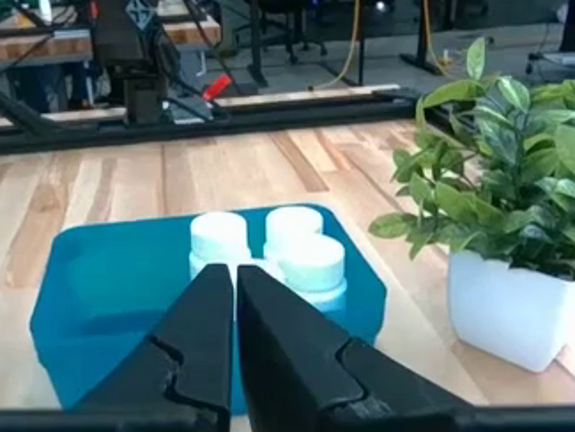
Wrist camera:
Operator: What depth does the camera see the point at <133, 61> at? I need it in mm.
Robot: About 674 millimetres
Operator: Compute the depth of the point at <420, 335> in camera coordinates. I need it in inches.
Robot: About 15.6 inches
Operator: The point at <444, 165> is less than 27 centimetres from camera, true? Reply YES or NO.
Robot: NO
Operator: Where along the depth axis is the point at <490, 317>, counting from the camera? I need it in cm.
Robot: About 35.9 centimetres
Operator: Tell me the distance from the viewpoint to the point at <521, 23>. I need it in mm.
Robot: About 4937 millimetres
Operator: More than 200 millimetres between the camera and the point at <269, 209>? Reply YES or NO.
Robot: YES
